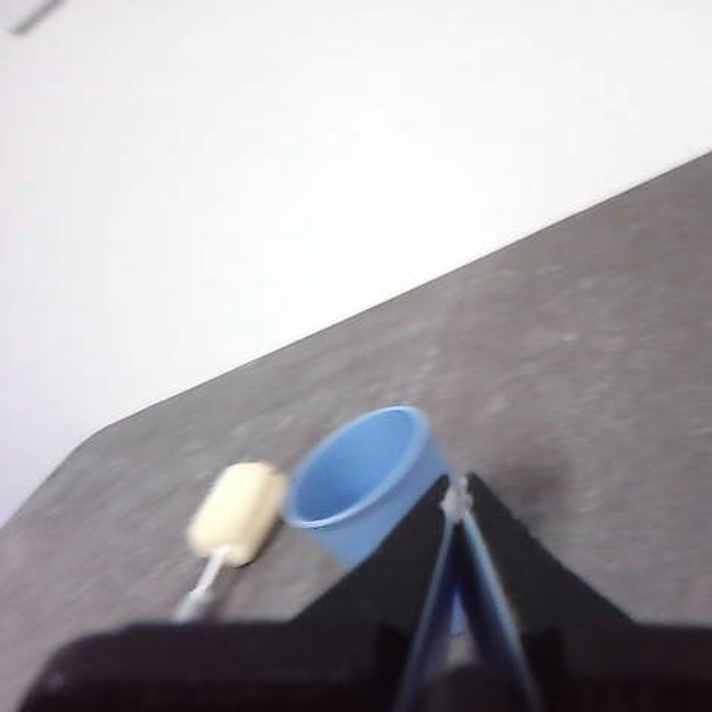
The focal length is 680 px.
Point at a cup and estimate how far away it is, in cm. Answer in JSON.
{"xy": [362, 481], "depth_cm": 38.4}
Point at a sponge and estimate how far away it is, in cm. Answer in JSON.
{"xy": [239, 510], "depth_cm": 52.5}
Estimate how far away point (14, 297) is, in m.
0.949
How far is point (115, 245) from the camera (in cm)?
87.7
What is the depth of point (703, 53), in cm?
65.5
